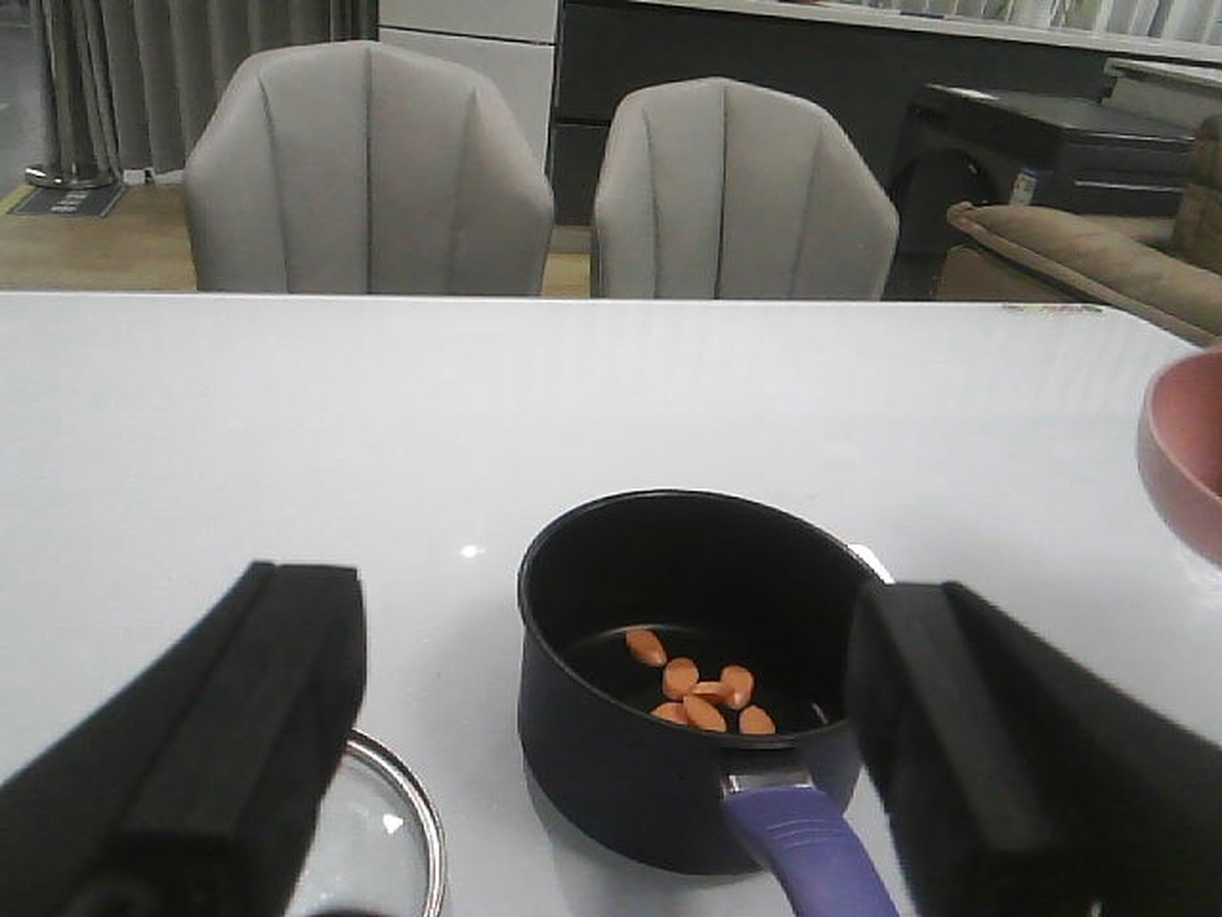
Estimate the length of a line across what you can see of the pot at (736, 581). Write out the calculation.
Real span ≈ 17.2 cm
Edge pixels: (689, 491), (709, 874)
Span in the image = √((709 - 689)² + (874 - 491)²) = 384 px
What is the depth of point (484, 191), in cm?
130.4
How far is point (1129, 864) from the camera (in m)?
0.07
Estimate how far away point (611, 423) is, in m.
0.73
